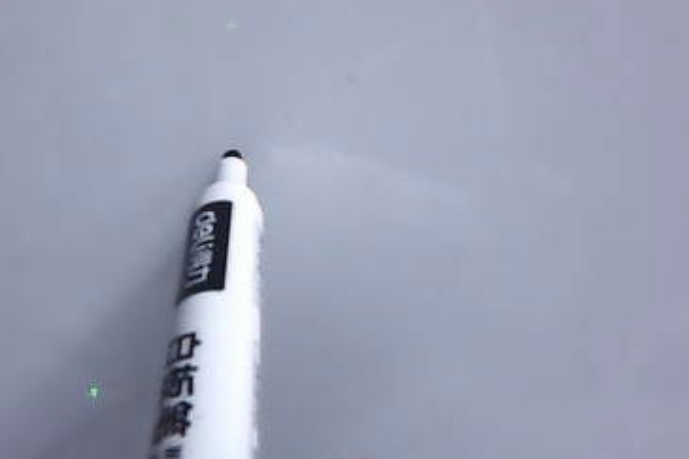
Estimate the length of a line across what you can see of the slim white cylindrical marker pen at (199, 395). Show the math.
Physical size ~ 1.4 cm
Edges: (161, 389), (256, 405)
Size in the image = sqrt((256 - 161)**2 + (405 - 389)**2) = 96 px
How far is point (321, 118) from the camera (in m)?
0.189
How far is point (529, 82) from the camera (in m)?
0.176
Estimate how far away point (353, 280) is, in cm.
19.1
